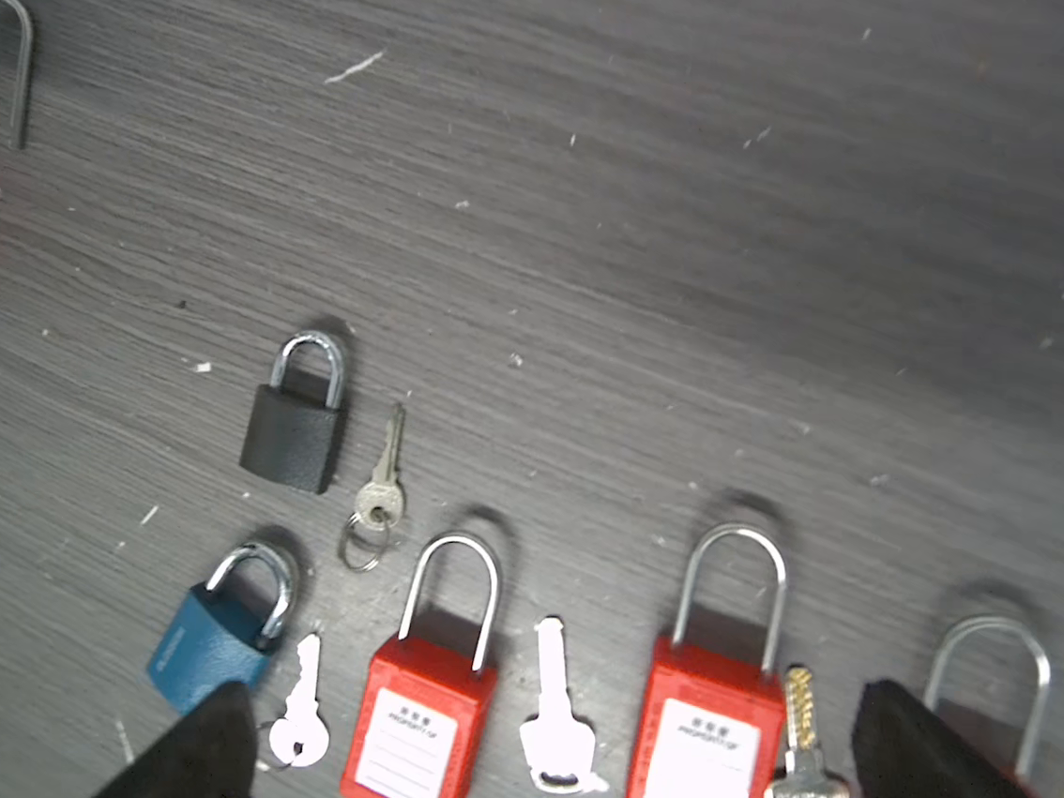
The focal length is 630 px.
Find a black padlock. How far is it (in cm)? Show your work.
Position in the image: (293, 431)
Endpoints: (254, 395), (346, 418)
Apparent size = sqrt((346 - 254)^2 + (418 - 395)^2) = 95 px
Real size: about 3.3 cm
Distance from the camera = focal length * real size / apparent size = 630 * 3.3 / 95 = 21.9 cm
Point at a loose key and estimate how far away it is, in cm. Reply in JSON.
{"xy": [557, 719], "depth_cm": 20.8}
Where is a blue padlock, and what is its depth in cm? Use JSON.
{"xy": [213, 652], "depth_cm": 21.8}
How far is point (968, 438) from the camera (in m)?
0.186
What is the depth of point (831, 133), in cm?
19.4
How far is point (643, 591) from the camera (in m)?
0.204
